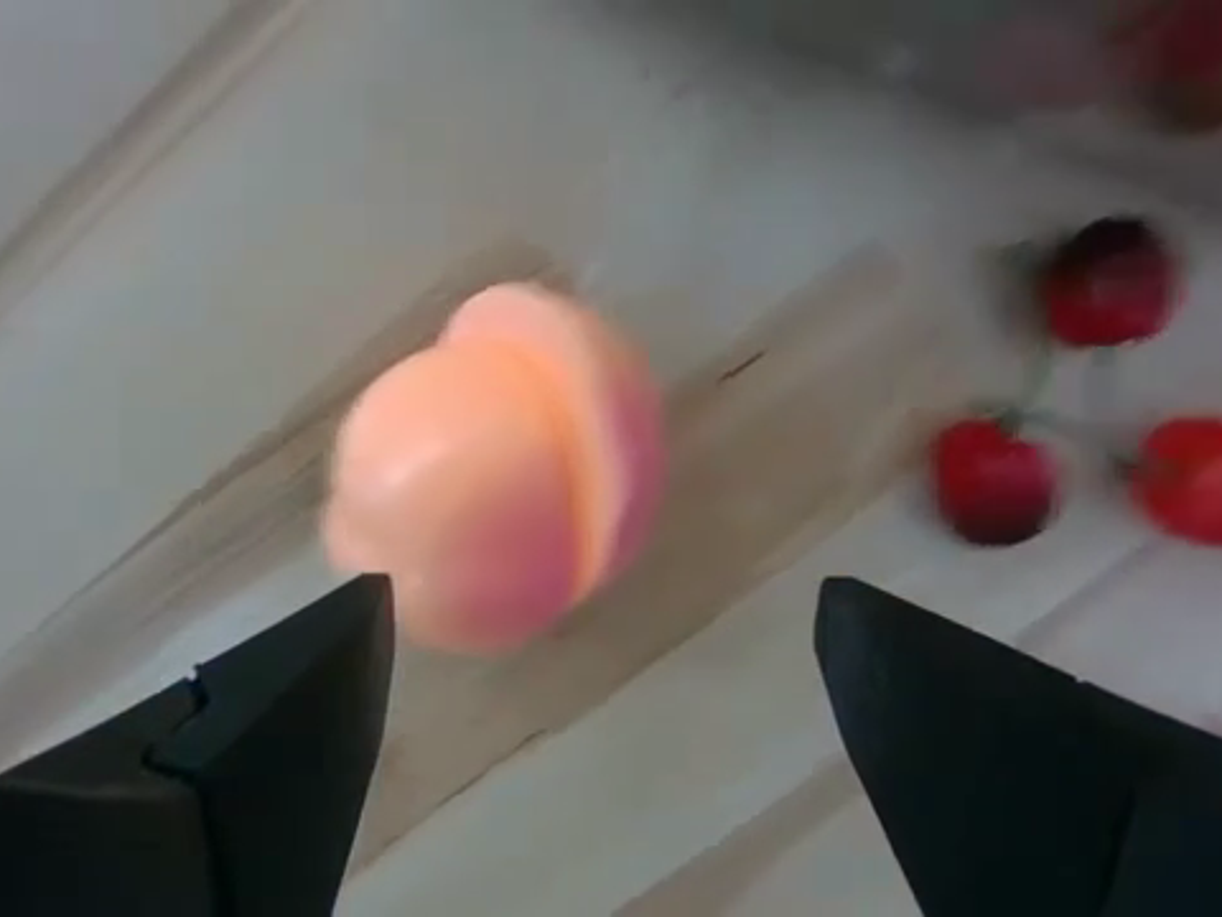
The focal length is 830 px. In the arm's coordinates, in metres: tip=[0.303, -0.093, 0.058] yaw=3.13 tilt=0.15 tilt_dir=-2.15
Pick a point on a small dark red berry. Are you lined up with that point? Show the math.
Small dark red berry: at (1106, 281)
Going straight down, the gripper lands at: (591, 565)
Offset right in the picture ~ 0.093 m
Offset up in the picture ~ 0.043 m
Picture right, in the arm's axes = (cos(yaw), sin(yaw)) = (cos(3.13), sin(3.13)) = (-1.000, 0.012)
Picture up, in the arm's axes = (-sin(yaw), cos(yaw)) = (-0.012, -1.000)
Move = offset right * picture right + offset up * picture up = 0.093 * (-1.000, 0.012) + 0.043 * (-0.012, -1.000) = (-0.094, -0.042) m
New position = tip + move = (0.303, -0.093) + (-0.094, -0.042) = (0.209, -0.135) m
Length of the move = sqrt((-0.094)**2 + (-0.042)**2) = 0.103 m
Lined up (within 0.02 m)? 0.103 >= 0.02, so no
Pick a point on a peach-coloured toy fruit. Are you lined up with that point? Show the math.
Peach-coloured toy fruit: at (495, 482)
Going straight down, the gripper lands at: (591, 565)
Offset right in the picture ~ -0.015 m
Offset up in the picture ~ 0.014 m
Picture right, in the arm's axes = (cos(yaw), sin(yaw)) = (cos(3.13), sin(3.13)) = (-1.000, 0.012)
Picture up, in the arm's axes = (-sin(yaw), cos(yaw)) = (-0.012, -1.000)
Move = offset right * picture right + offset up * picture up = -0.015 * (-1.000, 0.012) + 0.014 * (-0.012, -1.000) = (0.015, -0.014) m
New position = tip + move = (0.303, -0.093) + (0.015, -0.014) = (0.318, -0.107) m
Length of the move = sqrt(0.015**2 + (-0.014)**2) = 0.021 m
Lined up (within 0.02 m)? 0.021 >= 0.02, so no
